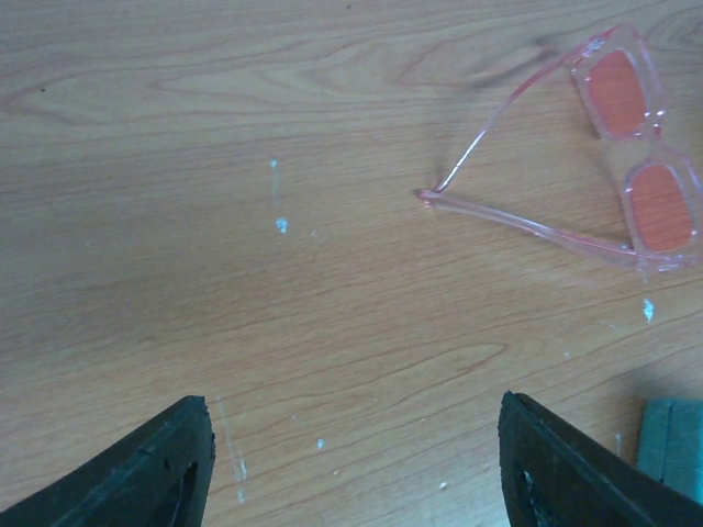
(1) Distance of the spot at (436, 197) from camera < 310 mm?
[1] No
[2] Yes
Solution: [2]
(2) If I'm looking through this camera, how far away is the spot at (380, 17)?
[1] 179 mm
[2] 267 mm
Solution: [2]
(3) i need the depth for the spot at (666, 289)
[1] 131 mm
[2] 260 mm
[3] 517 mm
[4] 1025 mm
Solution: [2]
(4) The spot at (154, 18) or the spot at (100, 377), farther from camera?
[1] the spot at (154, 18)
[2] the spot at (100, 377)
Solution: [1]
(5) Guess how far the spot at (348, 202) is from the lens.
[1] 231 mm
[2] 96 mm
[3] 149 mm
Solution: [1]
